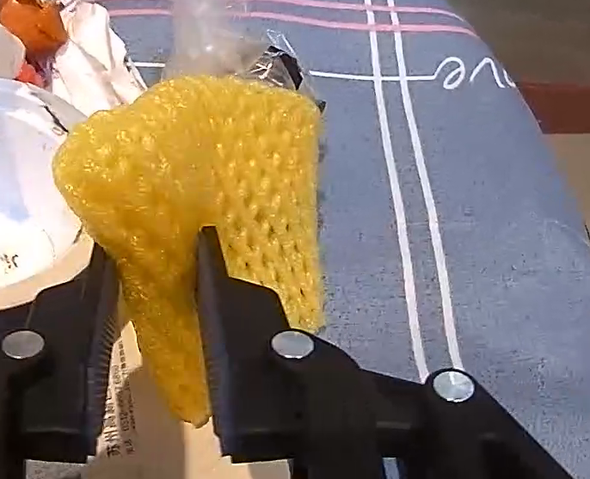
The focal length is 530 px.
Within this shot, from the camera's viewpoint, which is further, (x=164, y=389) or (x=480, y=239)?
(x=480, y=239)

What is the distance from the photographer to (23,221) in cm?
17.2

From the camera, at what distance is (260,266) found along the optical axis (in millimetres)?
136

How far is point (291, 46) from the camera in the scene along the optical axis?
0.817 feet

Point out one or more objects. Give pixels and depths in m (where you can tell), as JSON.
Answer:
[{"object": "flat paper packet", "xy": [183, 471], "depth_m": 0.131}, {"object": "yellow foam net", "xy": [218, 153]}]

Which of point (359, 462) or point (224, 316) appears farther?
point (224, 316)

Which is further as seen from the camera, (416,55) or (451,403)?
(416,55)

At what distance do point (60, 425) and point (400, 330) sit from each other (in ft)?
0.438

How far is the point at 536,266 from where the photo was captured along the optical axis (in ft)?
0.661

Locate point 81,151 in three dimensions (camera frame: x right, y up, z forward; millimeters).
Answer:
(-39, 15, 91)

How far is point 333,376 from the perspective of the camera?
0.276 ft

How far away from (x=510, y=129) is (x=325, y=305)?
0.433ft

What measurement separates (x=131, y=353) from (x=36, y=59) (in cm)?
15.1

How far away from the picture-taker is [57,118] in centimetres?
16.0

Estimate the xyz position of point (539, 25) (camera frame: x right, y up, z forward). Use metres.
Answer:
(0.657, 0.491, 1.187)

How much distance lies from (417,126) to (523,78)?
0.987m

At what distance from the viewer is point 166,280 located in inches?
4.17

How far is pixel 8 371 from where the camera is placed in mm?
69
